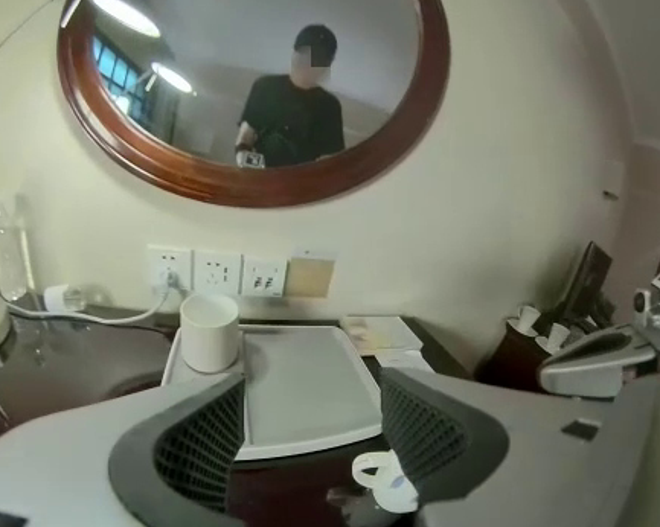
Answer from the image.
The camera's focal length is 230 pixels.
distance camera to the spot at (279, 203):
40.1 centimeters
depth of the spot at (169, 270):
38.5 centimeters
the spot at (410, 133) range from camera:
44.2 centimeters
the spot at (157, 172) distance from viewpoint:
30.4 centimeters
